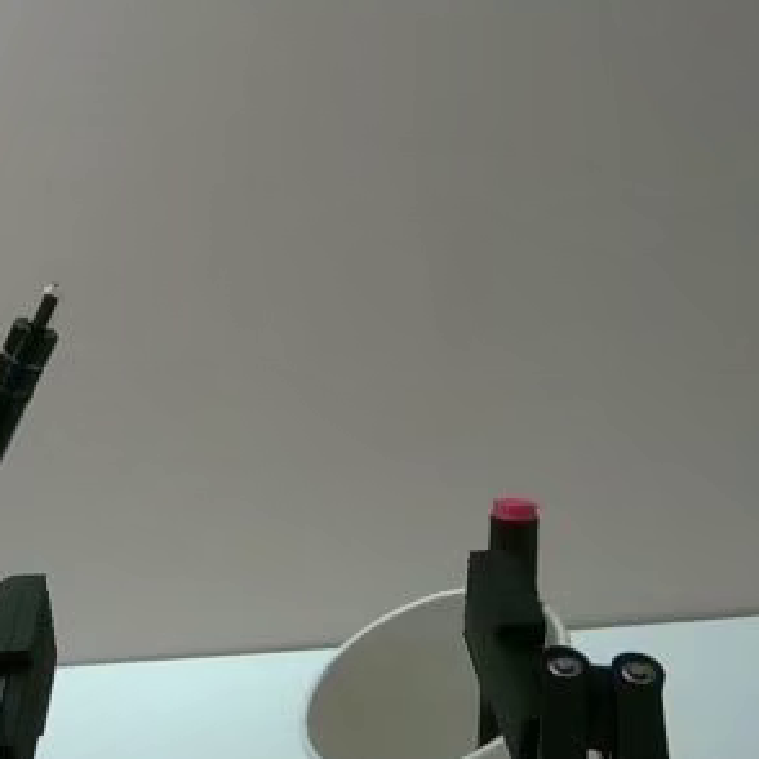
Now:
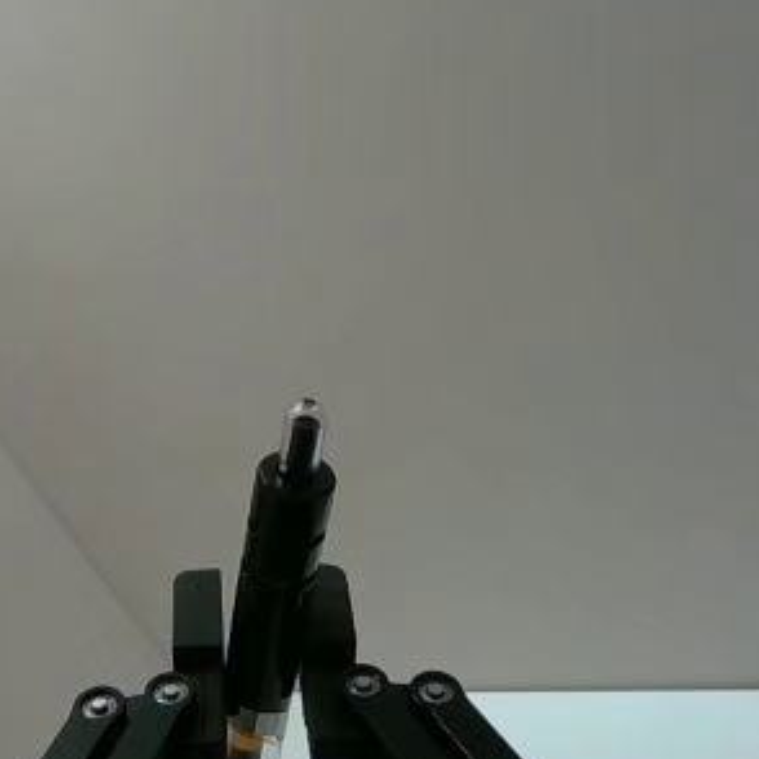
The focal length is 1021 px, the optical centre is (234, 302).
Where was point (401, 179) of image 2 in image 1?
[53, 188]
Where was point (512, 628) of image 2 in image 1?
[94, 603]
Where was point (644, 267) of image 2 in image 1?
[238, 288]
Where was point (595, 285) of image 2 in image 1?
[199, 299]
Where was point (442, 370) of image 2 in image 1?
[65, 362]
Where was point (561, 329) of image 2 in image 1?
[169, 333]
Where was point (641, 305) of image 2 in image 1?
[232, 320]
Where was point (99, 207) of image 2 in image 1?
out of view
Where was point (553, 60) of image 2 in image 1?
[191, 111]
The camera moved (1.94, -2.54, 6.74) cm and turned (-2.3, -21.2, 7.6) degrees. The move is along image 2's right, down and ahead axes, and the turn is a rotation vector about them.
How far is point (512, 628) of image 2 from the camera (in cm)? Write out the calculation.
Same point in image 1: (94, 603)
Lens distortion: small
Without the rotation = (94, 603) rotated by (2.3, 21.2, -7.6) degrees = (515, 556)
Disparity in y = 556 − 628 = -72 px
Pixels from centre = 556 − 302 = 254 px
Depth = (focal length × move down − pixels from centre × move ahead) / disparity = (1021 × (-2.54) − 254 × 6.74) / (-72) = (-2593.34 − 1711.96) / (-72) = -4305.3 / (-72) = 59.8 cm
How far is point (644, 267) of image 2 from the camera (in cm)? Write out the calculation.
Same point in image 1: (238, 288)
Lens distortion: small
Without the rotation = (238, 288) rotated by (2.3, 21.2, -7.6) degrees = (629, 217)
Disparity in y = 217 − 267 = -50 px
Pixels from centre = 217 − 302 = -85 px
Depth = (focal length × move down − pixels from centre × move ahead) / disparity = (1021 × (-2.54) − (-85) × 6.74) / (-50) = (-2593.34 − (-572.9)) / (-50) = -2020.44 / (-50) = 40.4 cm
